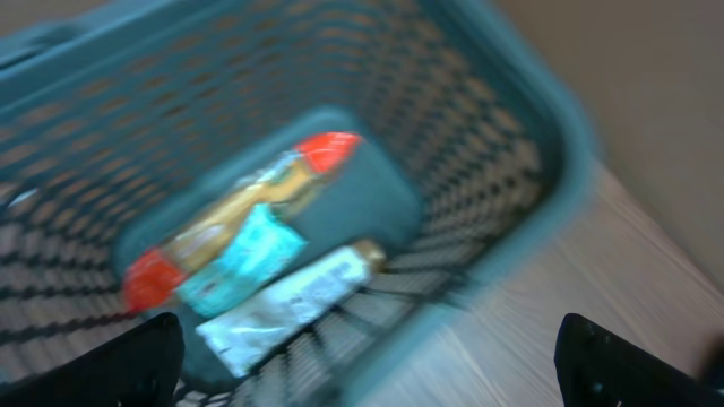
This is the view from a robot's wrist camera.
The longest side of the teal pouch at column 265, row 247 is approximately 13 centimetres.
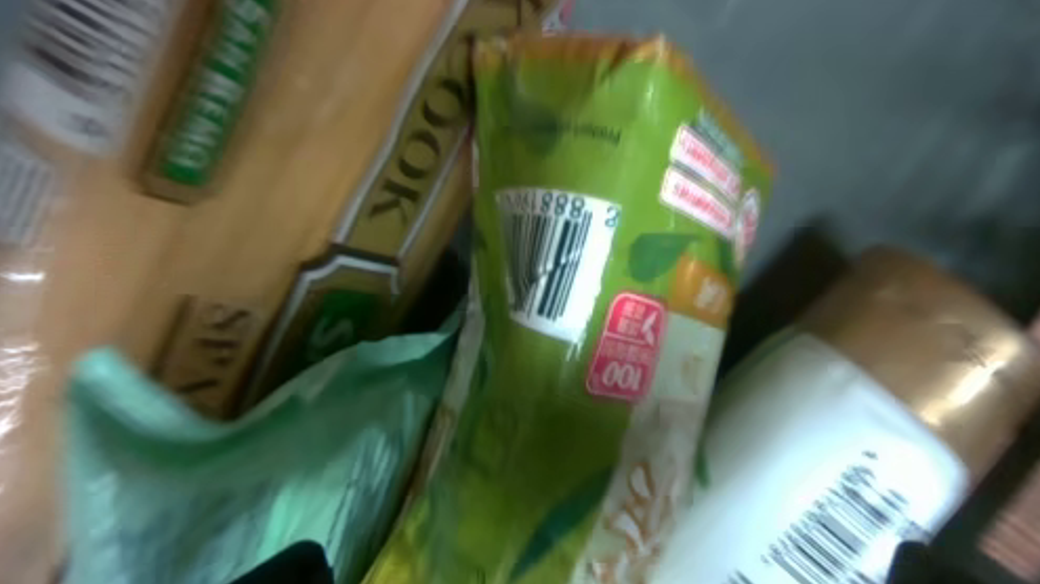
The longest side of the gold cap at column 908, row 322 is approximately 5 centimetres.
